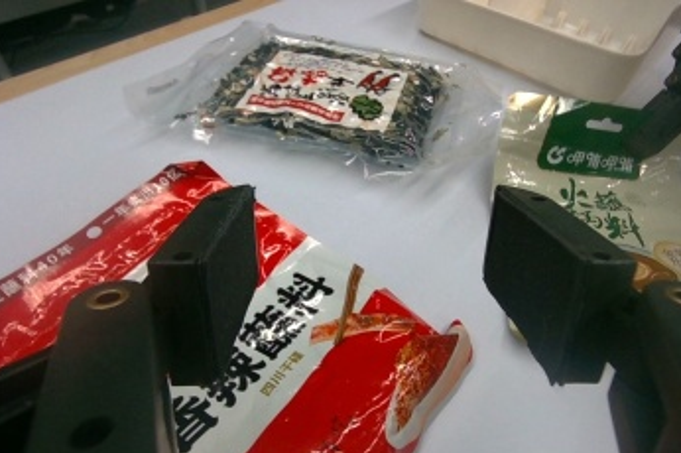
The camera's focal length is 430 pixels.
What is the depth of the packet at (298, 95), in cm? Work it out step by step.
Real size ≈ 26.2 cm
Opposite edges: (170, 69), (479, 133)
Apparent size = √((479 - 170)² + (133 - 69)²) = 316 px
Distance = focal length · real size / apparent size = 430 · 26.2 / 316 = 35.7 cm
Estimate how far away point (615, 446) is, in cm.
19.3
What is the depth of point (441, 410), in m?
0.200
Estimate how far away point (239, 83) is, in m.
0.352
